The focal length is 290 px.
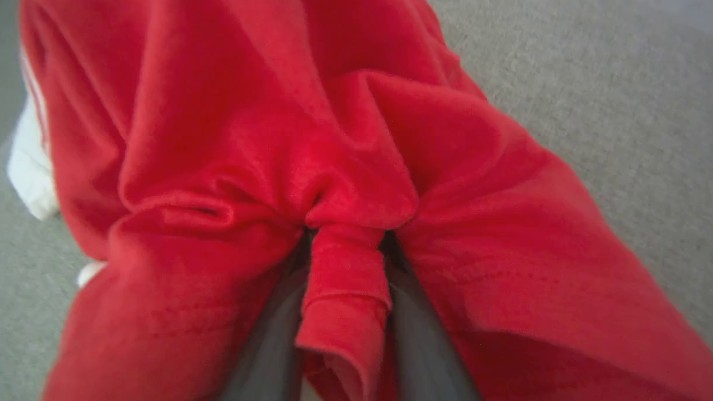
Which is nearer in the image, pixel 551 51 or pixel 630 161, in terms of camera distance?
pixel 630 161

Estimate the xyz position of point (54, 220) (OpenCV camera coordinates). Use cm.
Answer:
(-15.2, 1.0, 14.2)

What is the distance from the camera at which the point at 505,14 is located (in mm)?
156

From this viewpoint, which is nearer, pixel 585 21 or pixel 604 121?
pixel 604 121

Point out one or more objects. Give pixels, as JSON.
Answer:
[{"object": "garment", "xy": [360, 162]}, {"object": "white sleeve", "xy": [28, 173]}]

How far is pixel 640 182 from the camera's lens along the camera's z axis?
4.84 inches

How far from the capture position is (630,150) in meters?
0.128

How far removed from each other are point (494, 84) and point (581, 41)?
0.066 meters

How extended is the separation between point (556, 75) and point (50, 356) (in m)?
0.272

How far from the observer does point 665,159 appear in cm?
12.7

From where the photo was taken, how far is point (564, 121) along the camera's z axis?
132 millimetres

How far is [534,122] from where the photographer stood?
0.132m

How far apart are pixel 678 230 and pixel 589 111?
6.4cm

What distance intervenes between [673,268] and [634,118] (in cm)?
7.2

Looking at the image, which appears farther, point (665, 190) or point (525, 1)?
point (525, 1)

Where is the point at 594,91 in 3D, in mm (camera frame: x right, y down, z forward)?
(119, -55, 139)

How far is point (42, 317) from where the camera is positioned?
130 millimetres

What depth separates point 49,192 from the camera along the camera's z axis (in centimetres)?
13.5
